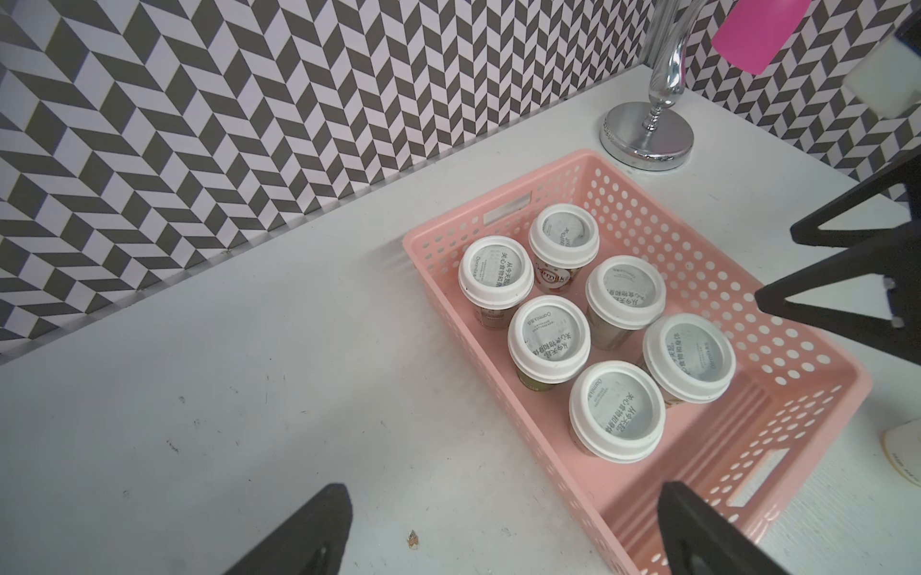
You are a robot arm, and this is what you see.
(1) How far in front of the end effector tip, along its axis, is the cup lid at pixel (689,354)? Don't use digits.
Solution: Seventeen centimetres.
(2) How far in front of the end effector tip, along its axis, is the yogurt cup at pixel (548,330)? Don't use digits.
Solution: Eighteen centimetres.
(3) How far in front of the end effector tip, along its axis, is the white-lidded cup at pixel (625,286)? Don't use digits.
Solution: Twenty-two centimetres.
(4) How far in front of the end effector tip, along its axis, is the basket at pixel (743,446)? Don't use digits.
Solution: Fifteen centimetres.
